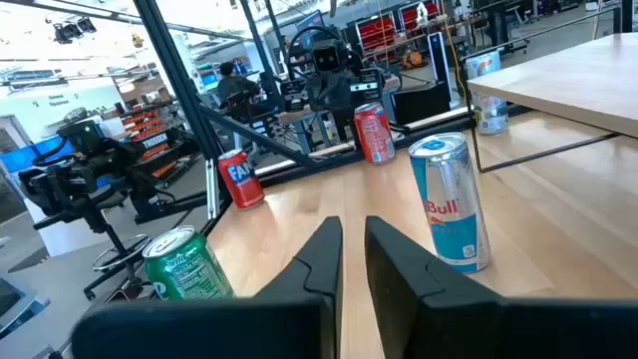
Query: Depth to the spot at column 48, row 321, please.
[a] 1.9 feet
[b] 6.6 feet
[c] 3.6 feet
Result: [b]
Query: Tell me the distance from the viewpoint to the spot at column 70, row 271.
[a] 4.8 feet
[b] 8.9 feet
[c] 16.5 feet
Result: [b]
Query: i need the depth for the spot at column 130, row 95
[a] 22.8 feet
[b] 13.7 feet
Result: [b]
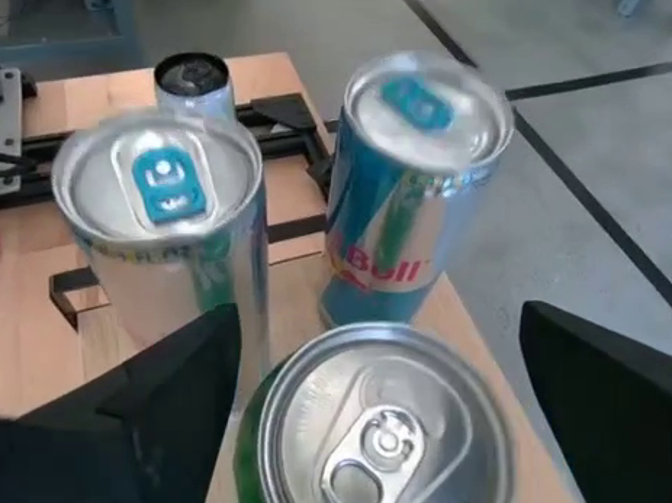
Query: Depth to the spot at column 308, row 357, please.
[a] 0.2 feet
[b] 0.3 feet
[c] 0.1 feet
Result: [b]
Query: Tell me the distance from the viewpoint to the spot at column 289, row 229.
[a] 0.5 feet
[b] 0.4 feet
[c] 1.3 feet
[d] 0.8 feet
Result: [d]
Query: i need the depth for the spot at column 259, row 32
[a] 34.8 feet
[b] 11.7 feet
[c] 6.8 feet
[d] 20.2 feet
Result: [c]
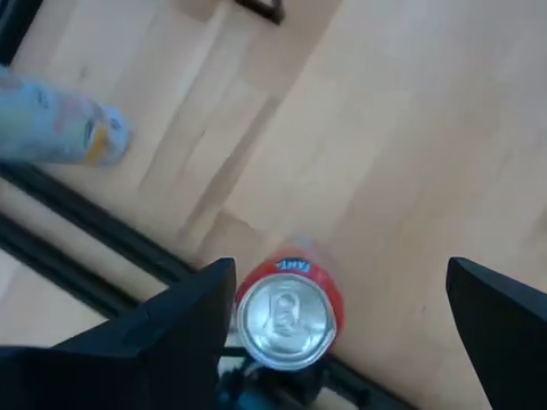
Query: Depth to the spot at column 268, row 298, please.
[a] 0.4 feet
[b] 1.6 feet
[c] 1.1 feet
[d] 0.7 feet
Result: [d]
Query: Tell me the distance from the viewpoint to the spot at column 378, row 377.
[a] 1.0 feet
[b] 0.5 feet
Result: [a]
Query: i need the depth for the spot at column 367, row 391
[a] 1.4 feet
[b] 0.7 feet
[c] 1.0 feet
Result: [c]
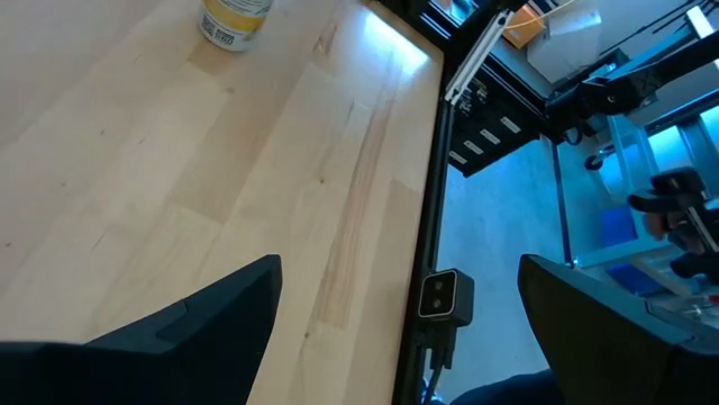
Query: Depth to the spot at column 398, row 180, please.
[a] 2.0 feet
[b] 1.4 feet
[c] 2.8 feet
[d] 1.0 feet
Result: [b]
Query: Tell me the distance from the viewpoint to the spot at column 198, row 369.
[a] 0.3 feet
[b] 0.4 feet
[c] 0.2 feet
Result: [c]
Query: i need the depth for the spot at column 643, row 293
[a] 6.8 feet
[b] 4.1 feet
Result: [a]
